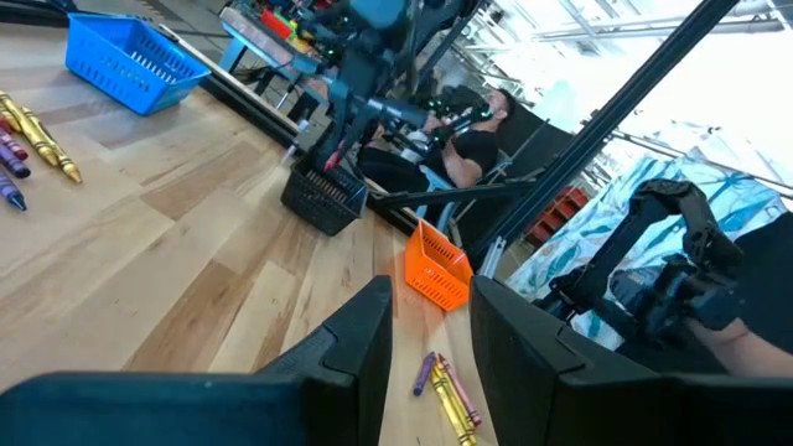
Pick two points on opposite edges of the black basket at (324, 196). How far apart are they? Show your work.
Physical span ≈ 10.4 cm
Edge pixels: (291, 173), (359, 217)
Span in pixels = √((359 - 291)² + (217 - 173)²) = 81 px
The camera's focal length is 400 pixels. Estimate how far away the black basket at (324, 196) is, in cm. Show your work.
Distance from the camera = focal length × physical span / span in pixels = 400 × 10.4 / 81 = 51.4 cm
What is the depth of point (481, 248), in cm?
80.4
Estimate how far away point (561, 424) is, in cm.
5.9
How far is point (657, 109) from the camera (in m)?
3.33
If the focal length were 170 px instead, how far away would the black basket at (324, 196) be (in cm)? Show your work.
Distance from the camera = focal length × physical span / span in pixels = 170 × 10.4 / 81 = 21.8 cm
